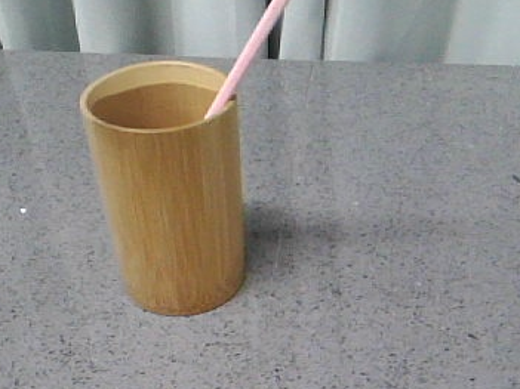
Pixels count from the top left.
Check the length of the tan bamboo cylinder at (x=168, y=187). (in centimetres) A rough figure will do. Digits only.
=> 15
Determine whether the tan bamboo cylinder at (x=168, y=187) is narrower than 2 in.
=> No
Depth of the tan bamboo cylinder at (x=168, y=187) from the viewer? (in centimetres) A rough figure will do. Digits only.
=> 37
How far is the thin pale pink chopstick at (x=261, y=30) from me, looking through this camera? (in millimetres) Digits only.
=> 352
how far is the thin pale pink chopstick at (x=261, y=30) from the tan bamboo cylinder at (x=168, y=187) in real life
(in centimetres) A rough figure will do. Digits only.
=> 9
